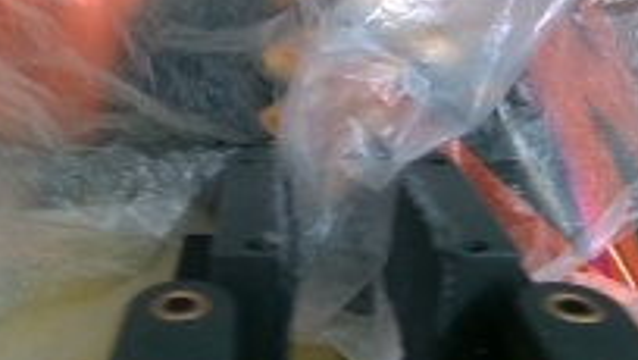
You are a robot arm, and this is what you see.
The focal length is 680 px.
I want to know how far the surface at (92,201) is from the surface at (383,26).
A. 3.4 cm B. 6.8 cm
B.
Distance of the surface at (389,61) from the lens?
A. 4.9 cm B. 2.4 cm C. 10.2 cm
C.
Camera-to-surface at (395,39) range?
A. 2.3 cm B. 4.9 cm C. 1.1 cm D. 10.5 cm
D.
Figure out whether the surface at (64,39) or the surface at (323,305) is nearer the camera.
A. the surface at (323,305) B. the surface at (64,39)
A.
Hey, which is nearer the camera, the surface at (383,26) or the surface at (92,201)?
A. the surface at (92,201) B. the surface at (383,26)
B.
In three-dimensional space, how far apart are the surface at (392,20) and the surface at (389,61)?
0.8 cm
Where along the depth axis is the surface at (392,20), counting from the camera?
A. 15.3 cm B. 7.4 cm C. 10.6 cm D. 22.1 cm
C.
